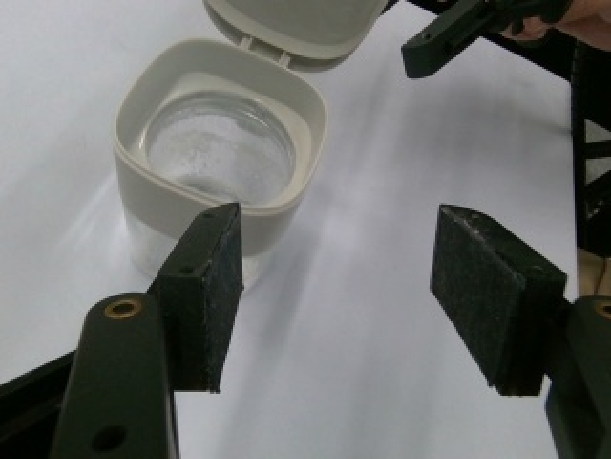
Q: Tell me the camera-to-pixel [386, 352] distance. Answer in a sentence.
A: Pixel [386, 352] lies at roughly 24.0 cm from the camera.
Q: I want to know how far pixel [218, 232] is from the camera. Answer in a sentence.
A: The distance from the camera to pixel [218, 232] is 8.8 cm.
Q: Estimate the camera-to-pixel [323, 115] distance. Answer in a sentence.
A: Looking through the camera, pixel [323, 115] is about 16.9 cm away.
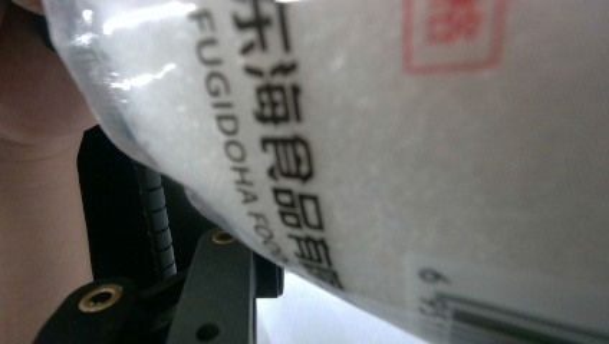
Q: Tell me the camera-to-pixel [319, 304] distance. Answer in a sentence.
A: Pixel [319, 304] lies at roughly 28.6 cm from the camera.
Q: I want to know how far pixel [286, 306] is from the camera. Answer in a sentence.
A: The distance from the camera to pixel [286, 306] is 30.4 cm.
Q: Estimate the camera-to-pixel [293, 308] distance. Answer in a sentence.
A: Looking through the camera, pixel [293, 308] is about 29.9 cm away.
